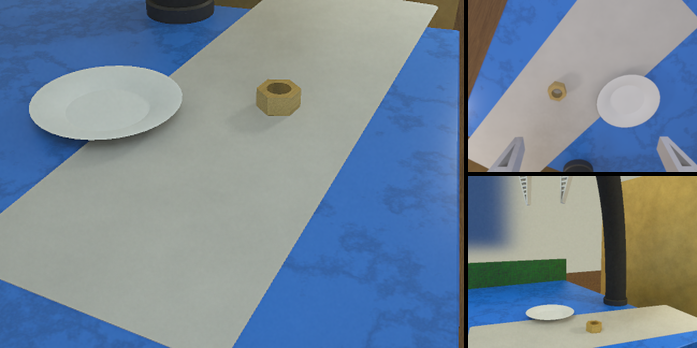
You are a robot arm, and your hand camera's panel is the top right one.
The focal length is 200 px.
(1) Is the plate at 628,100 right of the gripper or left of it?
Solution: Easy: right.
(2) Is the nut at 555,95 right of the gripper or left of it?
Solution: Easy: left.
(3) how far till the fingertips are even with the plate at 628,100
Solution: The plate at 628,100 is 309 millimeters ahead.
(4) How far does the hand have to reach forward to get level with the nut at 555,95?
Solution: Estimated 304 millimeters.
